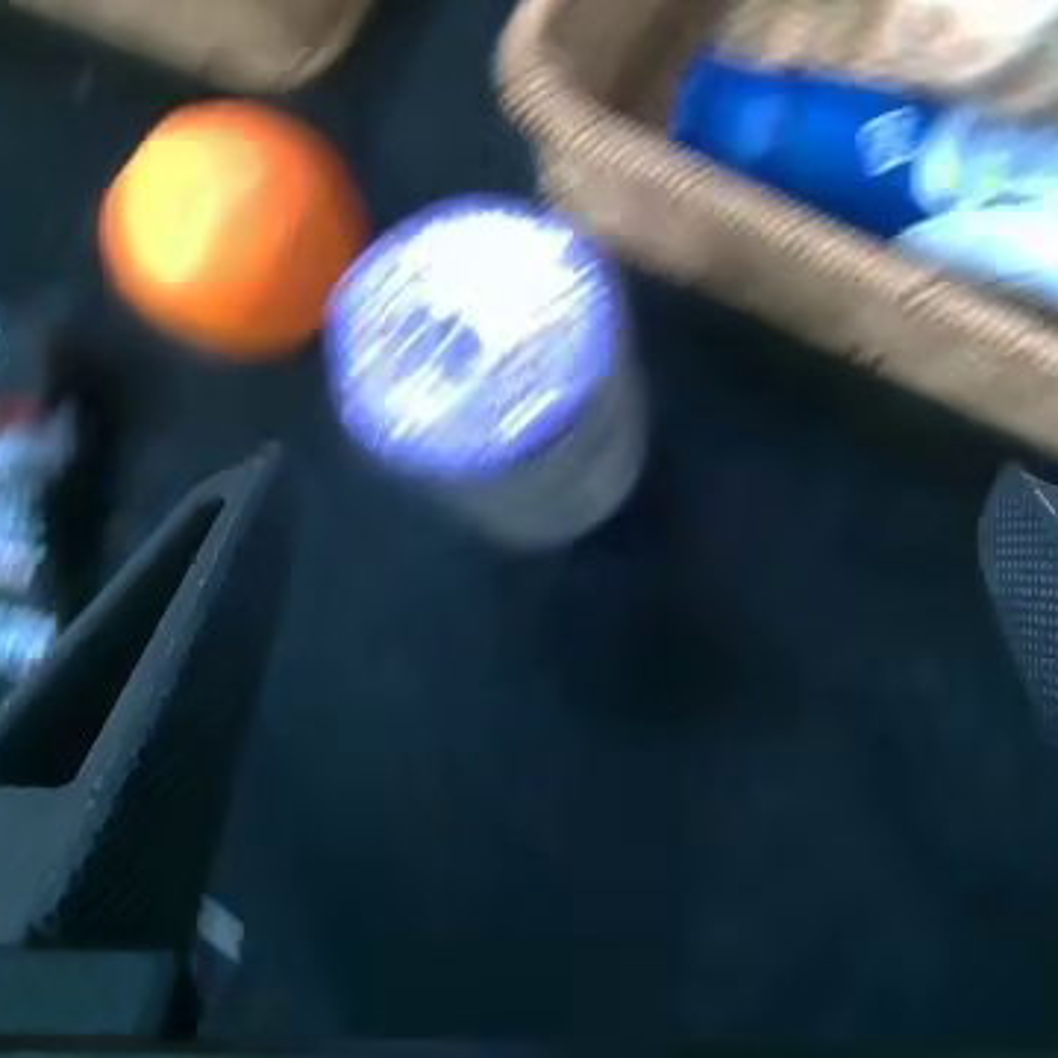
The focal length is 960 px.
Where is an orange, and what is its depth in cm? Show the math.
Position in the image: (230, 230)
Opposite edges: (171, 334), (291, 118)
Apparent span = √((291 − 171)² + (334 − 118)²) = 247 px
Real span ≈ 7.7 cm
Depth = focal length × real span ÷ apparent span = 960 × 7.7 ÷ 247 = 29.9 cm
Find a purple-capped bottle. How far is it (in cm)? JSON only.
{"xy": [477, 336], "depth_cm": 20.6}
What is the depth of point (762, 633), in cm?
30.1
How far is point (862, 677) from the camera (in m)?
0.294
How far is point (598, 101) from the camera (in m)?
0.314
